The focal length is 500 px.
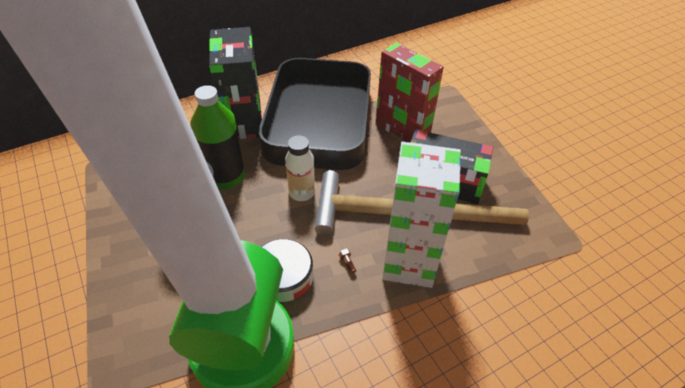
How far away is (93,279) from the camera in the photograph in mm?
694

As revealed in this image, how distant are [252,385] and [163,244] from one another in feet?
0.80

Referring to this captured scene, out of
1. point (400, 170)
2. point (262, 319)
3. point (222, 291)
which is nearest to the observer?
point (222, 291)

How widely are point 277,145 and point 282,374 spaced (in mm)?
365

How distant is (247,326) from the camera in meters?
0.49

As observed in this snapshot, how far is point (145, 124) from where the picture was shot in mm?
326

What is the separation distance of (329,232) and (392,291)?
0.13 metres

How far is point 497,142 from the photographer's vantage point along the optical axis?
0.89 metres

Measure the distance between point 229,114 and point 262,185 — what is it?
0.442ft

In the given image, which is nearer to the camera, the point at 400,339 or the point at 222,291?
the point at 222,291

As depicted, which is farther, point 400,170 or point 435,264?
point 435,264

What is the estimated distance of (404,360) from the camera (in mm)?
625

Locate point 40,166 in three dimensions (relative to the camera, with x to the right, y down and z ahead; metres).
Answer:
(-0.509, -0.046, 0.839)

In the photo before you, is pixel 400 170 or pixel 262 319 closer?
pixel 262 319

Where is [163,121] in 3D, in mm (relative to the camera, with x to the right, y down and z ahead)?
(-121, -49, 335)

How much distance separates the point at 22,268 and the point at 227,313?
15.91 inches

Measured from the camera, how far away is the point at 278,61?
1246 mm

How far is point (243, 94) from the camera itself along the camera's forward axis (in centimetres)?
81.8

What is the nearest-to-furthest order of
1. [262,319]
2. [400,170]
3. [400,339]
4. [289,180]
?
[262,319] < [400,170] < [400,339] < [289,180]

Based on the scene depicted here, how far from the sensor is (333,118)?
926mm

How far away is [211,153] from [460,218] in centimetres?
38.8

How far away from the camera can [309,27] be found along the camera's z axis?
1223mm

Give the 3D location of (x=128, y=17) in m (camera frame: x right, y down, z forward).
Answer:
(-0.126, -0.103, 0.292)
